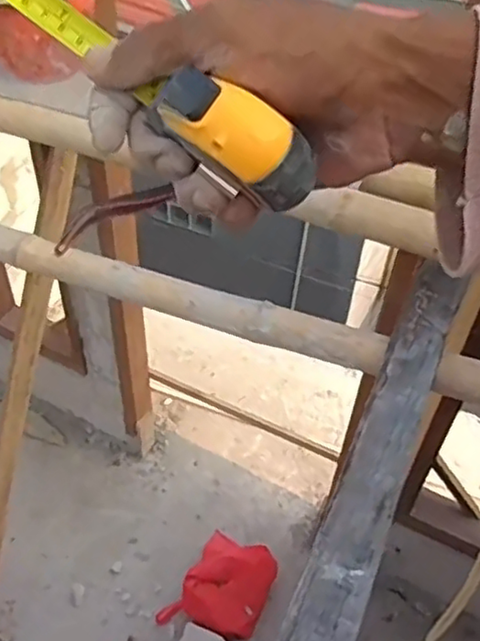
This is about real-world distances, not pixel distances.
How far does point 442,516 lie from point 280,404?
879 millimetres

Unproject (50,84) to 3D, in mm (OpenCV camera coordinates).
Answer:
(-305, -379, 1023)

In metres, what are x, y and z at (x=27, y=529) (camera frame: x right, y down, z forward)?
(-0.732, 0.718, 2.165)

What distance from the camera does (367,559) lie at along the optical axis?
2.094 feet

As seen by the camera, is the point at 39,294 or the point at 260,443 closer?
the point at 39,294

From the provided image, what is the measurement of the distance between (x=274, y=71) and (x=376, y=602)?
2226 mm

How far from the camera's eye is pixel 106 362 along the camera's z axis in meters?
2.159

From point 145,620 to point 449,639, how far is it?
3.172 ft

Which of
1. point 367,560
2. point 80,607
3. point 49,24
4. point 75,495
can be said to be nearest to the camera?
point 49,24

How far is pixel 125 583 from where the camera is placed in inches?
85.79

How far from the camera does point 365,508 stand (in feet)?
2.191

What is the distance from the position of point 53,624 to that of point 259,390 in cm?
117.7

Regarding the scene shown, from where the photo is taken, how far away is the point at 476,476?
250.0 cm

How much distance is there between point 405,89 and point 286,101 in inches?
1.77

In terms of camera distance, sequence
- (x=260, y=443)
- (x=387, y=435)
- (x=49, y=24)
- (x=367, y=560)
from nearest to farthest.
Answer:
1. (x=49, y=24)
2. (x=367, y=560)
3. (x=387, y=435)
4. (x=260, y=443)

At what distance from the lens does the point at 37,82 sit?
1023mm

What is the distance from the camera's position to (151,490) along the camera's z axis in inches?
94.58

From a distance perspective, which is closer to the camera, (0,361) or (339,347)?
(339,347)

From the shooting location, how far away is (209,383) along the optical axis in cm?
276.5

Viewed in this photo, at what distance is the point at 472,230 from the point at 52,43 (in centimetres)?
90.0

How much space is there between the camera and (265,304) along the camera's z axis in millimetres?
941

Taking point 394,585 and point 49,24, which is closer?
point 49,24

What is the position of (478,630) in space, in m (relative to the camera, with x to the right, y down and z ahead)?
(0.762, 0.991, 2.084)
